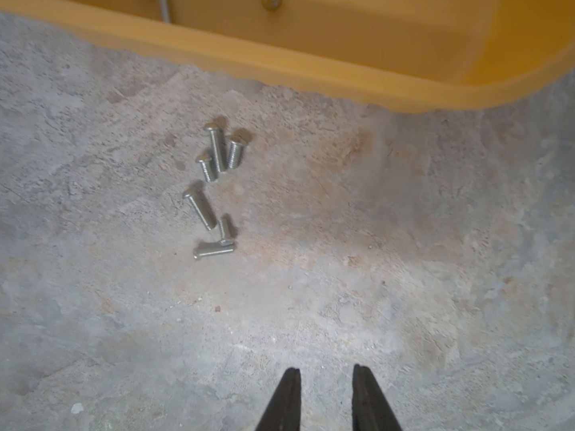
Prompt: Say how the jaws should travel, in their own frame, to arrive at the yellow plastic tub at <430, 40>. Report lengths in centimeters. A rough figure will do.
Response: right by 5 centimeters, up by 11 centimeters, forward by 10 centimeters

Prompt: Give the vertical distance between the gripper's pointing direction and the stray screw at <238, 144> in the hand-mounted camera view. Report lengths in centimeters. A rough figure will do.
Response: up by 6 centimeters

Prompt: Along the approach axis, how far is the stray screw at <238, 144> ahead of the jaws? Report lengths in centimeters. A rough figure will do.
Response: about 8 centimeters

